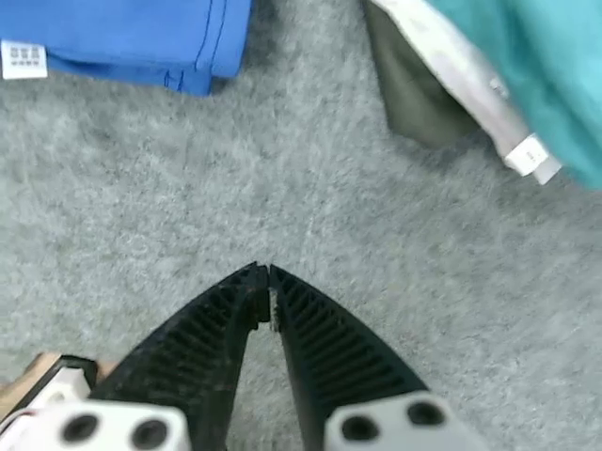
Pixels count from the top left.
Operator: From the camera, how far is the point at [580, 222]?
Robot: approximately 246 mm
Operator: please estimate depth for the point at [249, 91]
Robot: approximately 200 mm
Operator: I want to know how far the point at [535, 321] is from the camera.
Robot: approximately 251 mm
